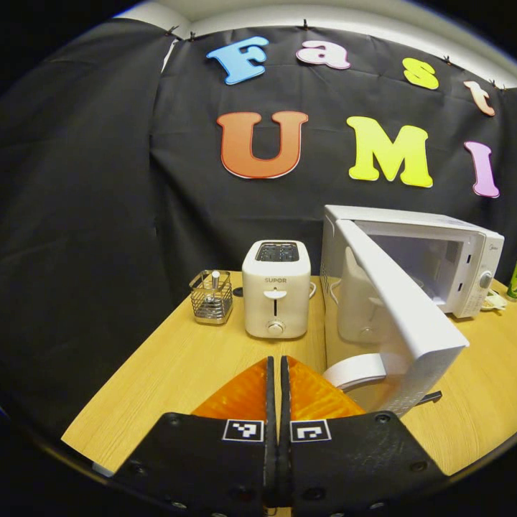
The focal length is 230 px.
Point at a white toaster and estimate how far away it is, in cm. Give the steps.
Location: (276, 288)
Edges: (242, 289), (314, 289)
Apparent size = 314 - 242 = 72 px
Actual size ≈ 12.6 cm
Distance from the camera = focal length × actual size / apparent size = 230 × 12.6 / 72 = 40.2 cm
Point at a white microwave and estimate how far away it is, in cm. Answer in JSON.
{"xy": [472, 248], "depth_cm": 38.6}
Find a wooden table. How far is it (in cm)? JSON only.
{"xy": [171, 373], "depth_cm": 31.0}
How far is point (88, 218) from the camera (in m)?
0.501
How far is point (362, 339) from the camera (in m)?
0.171
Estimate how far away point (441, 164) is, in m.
0.691
